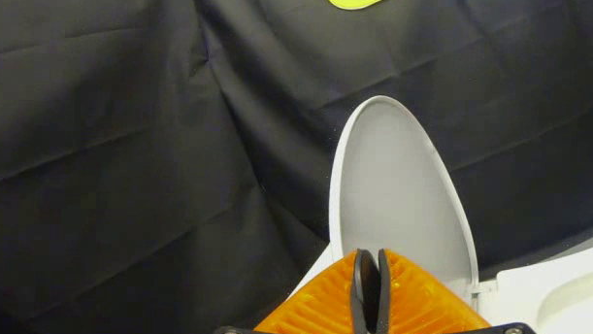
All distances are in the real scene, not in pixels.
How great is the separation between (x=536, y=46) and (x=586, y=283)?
0.794m

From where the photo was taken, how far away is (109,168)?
2.706 ft

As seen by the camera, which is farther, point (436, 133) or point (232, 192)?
point (232, 192)

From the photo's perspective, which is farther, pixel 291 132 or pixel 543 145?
pixel 291 132

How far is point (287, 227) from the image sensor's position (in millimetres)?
1252

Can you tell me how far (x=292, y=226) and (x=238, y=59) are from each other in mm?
755

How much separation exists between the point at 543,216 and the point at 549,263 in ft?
2.021

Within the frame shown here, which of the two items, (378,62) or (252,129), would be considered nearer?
(378,62)

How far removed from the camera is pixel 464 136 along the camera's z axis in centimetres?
88.7

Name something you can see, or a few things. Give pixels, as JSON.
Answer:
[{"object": "toilet lid", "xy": [394, 195]}]

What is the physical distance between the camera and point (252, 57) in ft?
3.432

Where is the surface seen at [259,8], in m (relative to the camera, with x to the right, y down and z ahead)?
(-0.162, -0.634, 1.005)

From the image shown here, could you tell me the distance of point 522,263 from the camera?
94.1cm

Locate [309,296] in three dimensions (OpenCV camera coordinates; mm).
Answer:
(2, 60, 119)

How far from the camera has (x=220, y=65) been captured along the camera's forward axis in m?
1.140

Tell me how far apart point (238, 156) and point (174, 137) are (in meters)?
0.263

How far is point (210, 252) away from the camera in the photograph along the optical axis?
3.304 feet

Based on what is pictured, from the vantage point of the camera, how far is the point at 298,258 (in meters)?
1.248
